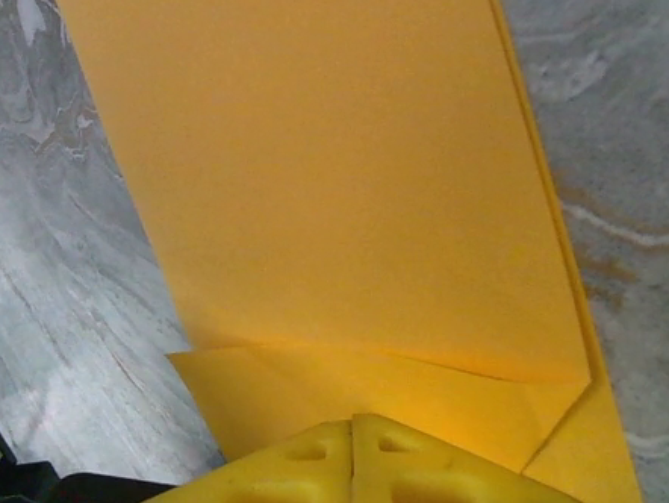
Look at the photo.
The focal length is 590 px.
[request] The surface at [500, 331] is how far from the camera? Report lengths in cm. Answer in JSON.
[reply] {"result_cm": 6.6}
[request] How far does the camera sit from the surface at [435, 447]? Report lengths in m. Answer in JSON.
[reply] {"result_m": 0.079}
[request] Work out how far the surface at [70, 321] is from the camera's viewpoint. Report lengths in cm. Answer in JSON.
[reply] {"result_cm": 24.0}
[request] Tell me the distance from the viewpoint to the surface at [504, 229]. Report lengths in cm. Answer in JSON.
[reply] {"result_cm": 6.1}
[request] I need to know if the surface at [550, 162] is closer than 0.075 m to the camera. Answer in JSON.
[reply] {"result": true}
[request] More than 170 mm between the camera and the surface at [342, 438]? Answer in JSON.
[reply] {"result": false}
